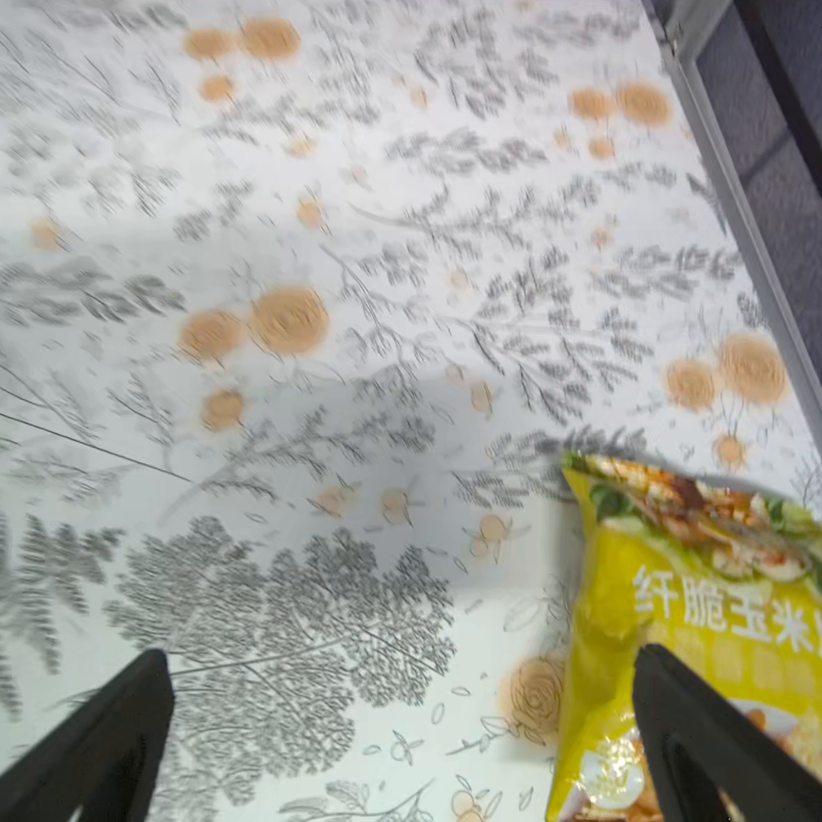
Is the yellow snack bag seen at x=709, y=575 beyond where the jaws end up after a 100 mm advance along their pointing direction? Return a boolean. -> False
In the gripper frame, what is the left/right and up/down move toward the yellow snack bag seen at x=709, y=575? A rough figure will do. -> Right 118 mm; down 47 mm
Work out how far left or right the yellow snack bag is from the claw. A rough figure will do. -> Right 118 mm
